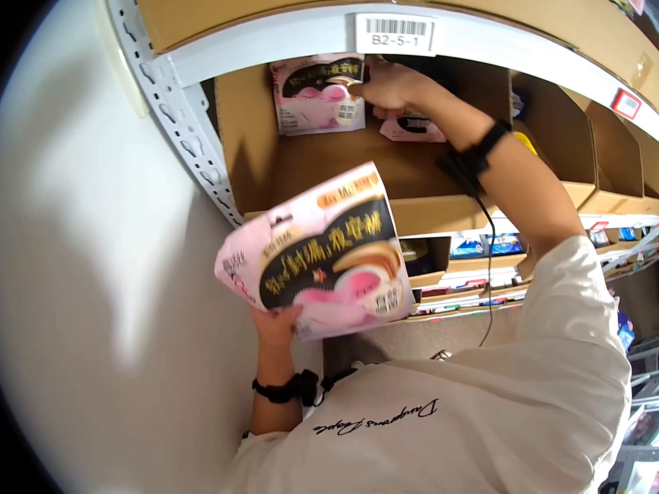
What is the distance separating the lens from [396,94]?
9.96 inches

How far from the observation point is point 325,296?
0.280 m

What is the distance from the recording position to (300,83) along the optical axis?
0.449m

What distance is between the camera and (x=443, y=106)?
21.5 cm

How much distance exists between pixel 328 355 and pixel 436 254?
113.3 centimetres

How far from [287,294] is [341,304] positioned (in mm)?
64

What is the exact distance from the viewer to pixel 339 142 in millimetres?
560

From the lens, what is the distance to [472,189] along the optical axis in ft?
0.960

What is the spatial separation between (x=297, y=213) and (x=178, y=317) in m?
0.283

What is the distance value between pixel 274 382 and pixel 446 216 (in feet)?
1.246

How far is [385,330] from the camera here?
1.487 metres

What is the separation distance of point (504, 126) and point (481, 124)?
0.031 metres

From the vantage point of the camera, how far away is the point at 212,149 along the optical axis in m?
0.278

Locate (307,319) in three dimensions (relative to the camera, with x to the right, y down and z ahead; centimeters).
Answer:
(-3.0, 9.1, 31.3)

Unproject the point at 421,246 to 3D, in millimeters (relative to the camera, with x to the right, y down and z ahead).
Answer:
(281, -2, 745)

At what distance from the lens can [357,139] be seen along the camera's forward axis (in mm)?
550

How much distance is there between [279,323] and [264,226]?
132 mm

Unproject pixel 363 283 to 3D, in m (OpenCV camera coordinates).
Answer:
(0.037, 0.041, 0.277)
